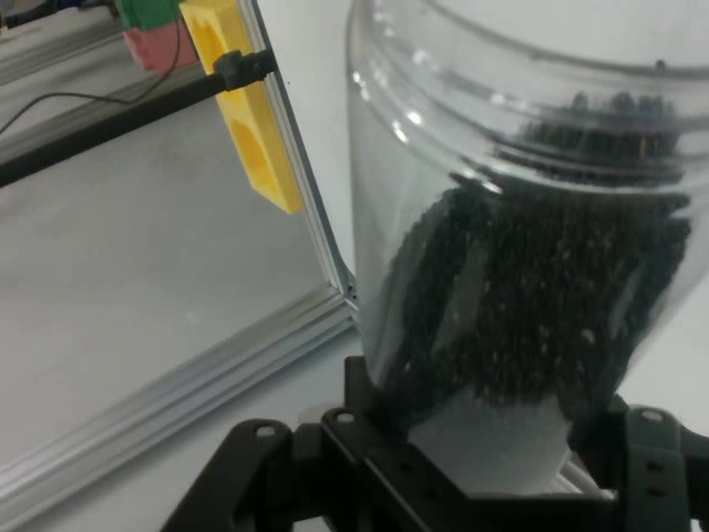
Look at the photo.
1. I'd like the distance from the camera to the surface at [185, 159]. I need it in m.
1.536
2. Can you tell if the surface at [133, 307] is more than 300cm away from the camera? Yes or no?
no
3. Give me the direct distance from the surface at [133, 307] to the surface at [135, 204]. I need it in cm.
34.5
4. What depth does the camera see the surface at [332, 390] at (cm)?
89.3
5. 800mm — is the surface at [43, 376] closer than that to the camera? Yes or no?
no
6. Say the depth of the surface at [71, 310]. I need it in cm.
117.3
